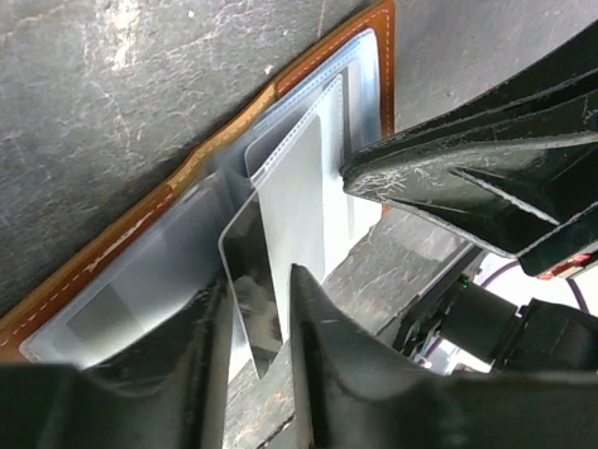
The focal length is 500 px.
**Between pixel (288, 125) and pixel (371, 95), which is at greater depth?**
Pixel (371, 95)

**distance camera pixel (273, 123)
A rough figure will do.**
0.14 m

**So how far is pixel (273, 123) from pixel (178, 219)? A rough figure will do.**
0.04 m

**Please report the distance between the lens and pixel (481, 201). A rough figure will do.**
0.19 m

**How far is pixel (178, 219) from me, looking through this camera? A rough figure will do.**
0.13 m

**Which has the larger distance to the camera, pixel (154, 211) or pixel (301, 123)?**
Pixel (301, 123)

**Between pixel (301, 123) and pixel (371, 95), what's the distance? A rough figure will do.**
0.04 m

